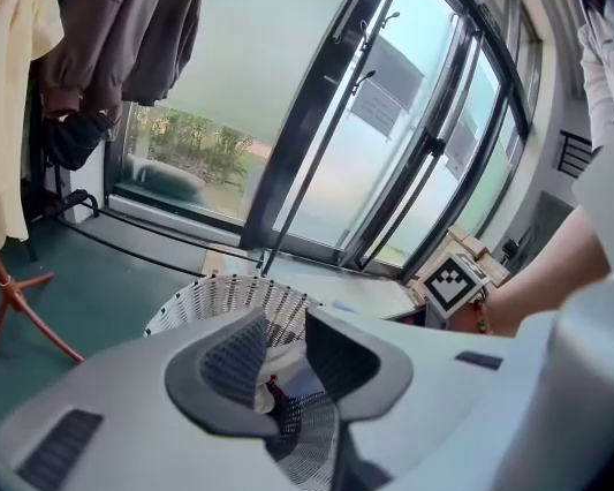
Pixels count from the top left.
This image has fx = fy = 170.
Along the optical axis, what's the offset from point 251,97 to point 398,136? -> 267 mm.
